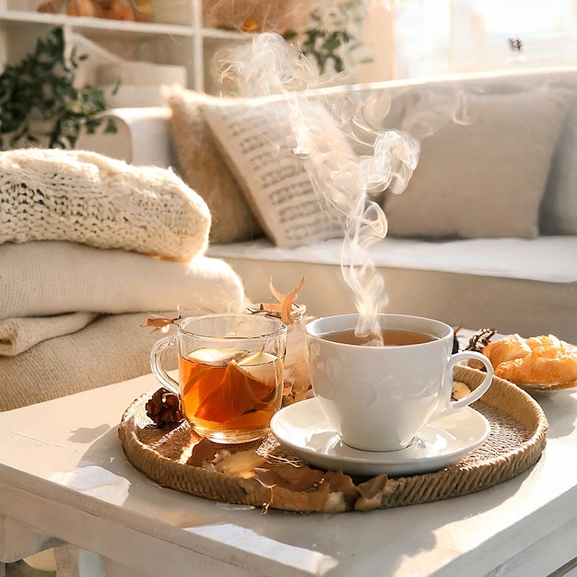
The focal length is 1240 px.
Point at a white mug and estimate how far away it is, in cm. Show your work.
Pixel: (385, 380)
Endpoints: (312, 380), (490, 382)
Span in pixels = √((490 - 312)² + (382 - 380)²) = 178 px
Physical span ≈ 13.1 cm
Depth = focal length × physical span / span in pixels = 1240 × 13.1 / 178 = 91.3 cm
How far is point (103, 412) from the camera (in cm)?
109.3
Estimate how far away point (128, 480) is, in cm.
92.3
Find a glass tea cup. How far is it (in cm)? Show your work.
Pixel: (226, 373)
Endpoints: (209, 314), (246, 441)
Span in pixels = √((246 - 209)² + (441 - 314)²) = 132 px
Physical span ≈ 10.4 cm
Depth = focal length × physical span / span in pixels = 1240 × 10.4 / 132 = 97.7 cm
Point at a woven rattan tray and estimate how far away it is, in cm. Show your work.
Pixel: (333, 488)
Endpoints: (141, 470), (543, 448)
Span in pixels = √((543 - 141)² + (470 - 448)²) = 403 px
Physical span ≈ 29.5 cm
Depth = focal length × physical span / span in pixels = 1240 × 29.5 / 403 = 90.8 cm
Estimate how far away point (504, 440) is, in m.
0.983
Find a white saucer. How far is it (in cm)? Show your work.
Pixel: (351, 461)
Endpoints: (272, 431), (478, 444)
Span in pixels = √((478 - 272)² + (444 - 431)²) = 206 px
Physical span ≈ 15.7 cm
Depth = focal length × physical span / span in pixels = 1240 × 15.7 / 206 = 94.5 cm
